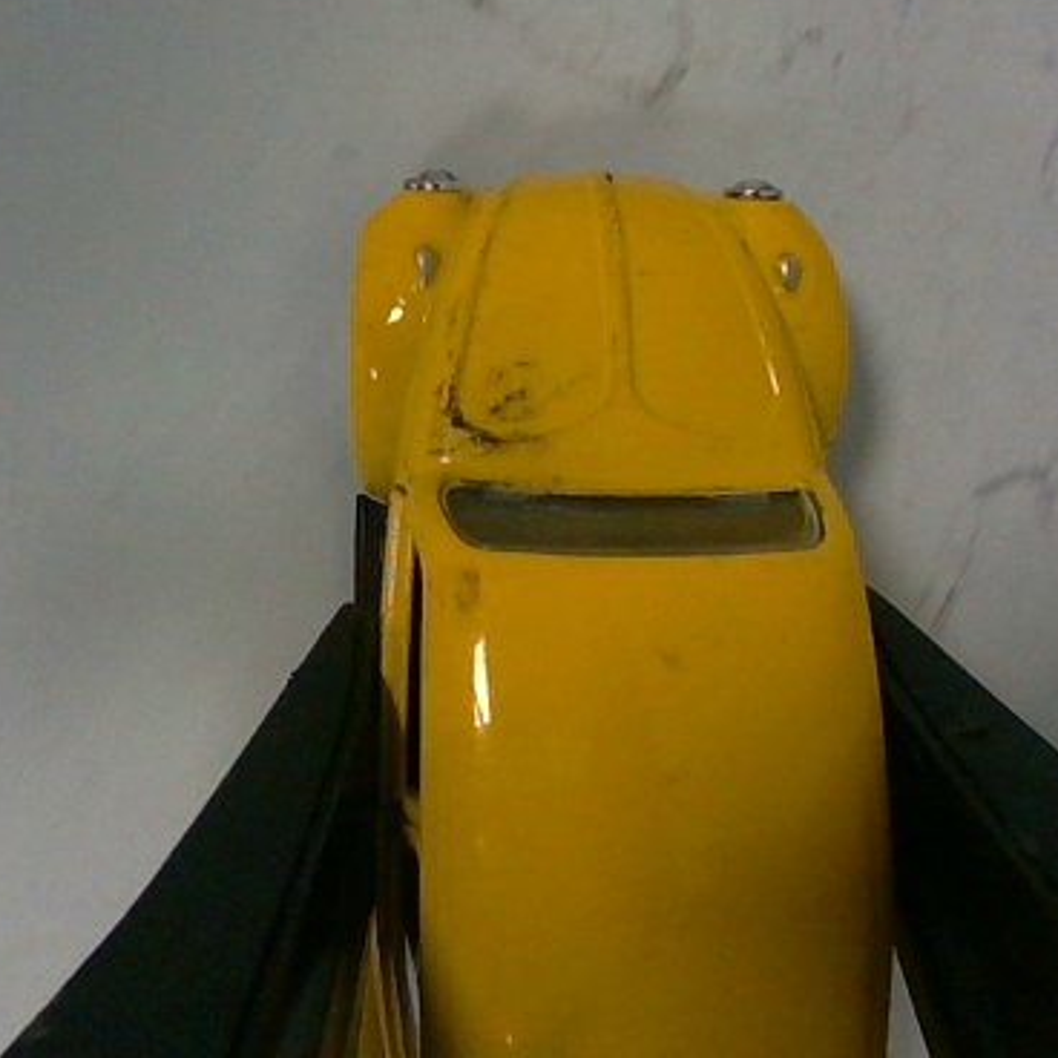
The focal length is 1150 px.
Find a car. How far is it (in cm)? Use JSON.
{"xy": [636, 815], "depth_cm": 7.9}
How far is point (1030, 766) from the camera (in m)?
0.07
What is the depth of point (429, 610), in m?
0.08
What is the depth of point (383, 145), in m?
0.13
